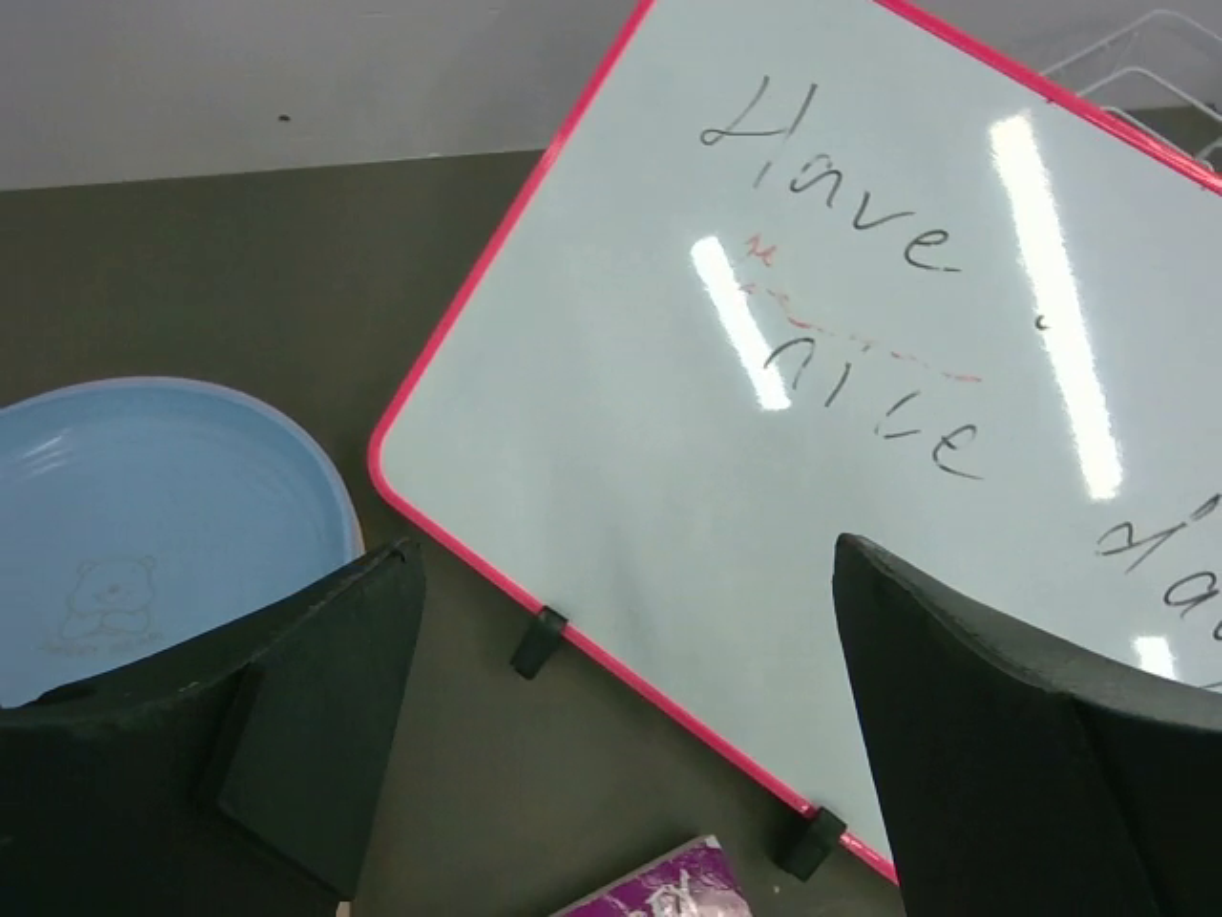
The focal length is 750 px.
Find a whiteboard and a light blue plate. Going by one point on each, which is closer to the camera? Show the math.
Whiteboard: at (821, 281), depth ≈ 30.6 cm
Light blue plate: at (167, 505), depth ≈ 33.8 cm
Depths: 30.6 < 33.8
Closer to the camera: whiteboard
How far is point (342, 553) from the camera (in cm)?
32.5
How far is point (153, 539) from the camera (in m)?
0.332
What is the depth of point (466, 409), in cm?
33.9
